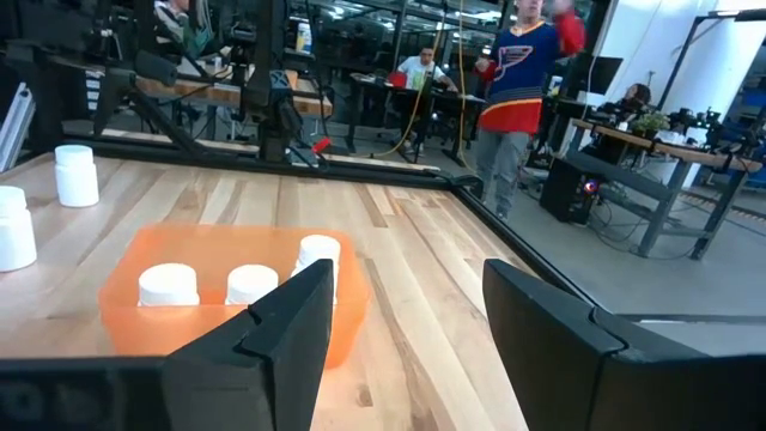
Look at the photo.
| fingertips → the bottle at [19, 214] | 0.414 m |
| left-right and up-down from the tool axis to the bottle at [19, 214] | left 0.337 m; down 0.067 m |
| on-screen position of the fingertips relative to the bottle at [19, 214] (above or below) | below |
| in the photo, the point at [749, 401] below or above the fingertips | below |
